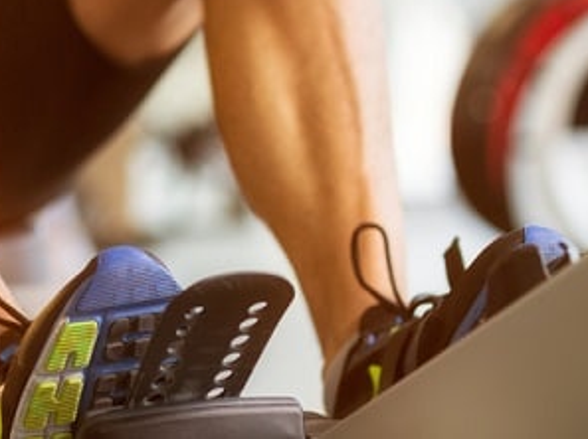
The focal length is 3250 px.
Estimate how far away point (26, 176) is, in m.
2.61
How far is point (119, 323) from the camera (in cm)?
209.6
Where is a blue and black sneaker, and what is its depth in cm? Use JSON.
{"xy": [440, 313], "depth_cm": 213.7}
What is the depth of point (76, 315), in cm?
207.6
